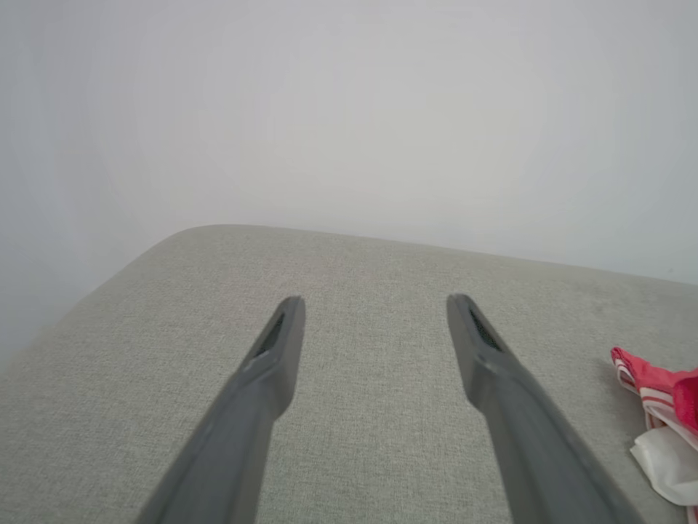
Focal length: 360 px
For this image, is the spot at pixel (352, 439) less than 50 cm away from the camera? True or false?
True.

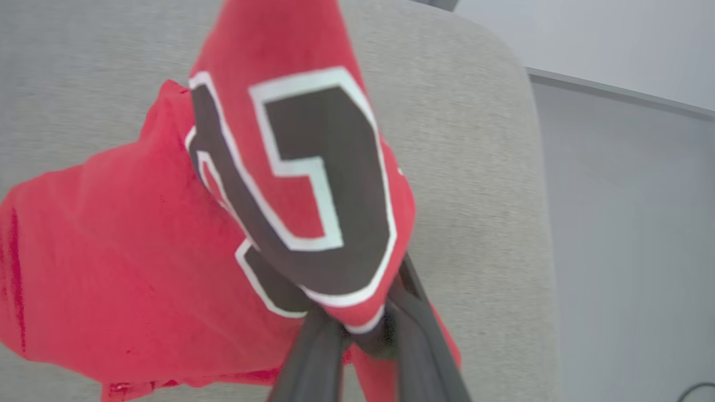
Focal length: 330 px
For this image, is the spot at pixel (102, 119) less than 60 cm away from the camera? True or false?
True.

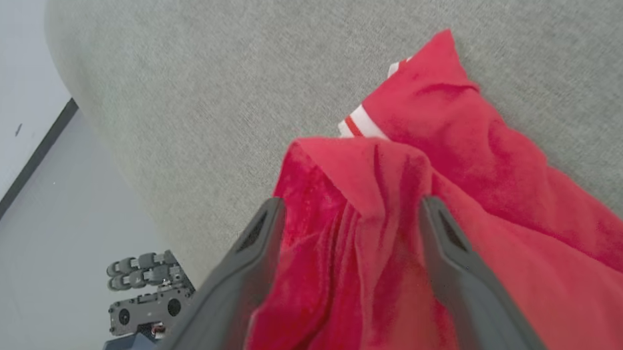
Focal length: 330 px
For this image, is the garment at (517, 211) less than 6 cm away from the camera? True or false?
False.

